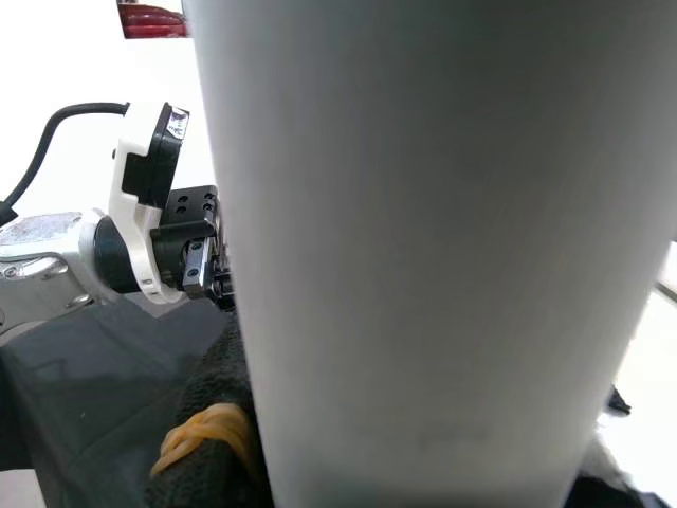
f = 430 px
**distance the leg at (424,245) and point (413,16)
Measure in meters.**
0.021 m

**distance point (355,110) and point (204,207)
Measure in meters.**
0.197 m

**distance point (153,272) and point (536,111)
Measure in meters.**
0.213 m

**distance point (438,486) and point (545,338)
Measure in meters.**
0.028 m

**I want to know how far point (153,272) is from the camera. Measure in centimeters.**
21.8 cm

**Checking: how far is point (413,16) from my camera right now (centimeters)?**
3.6 cm

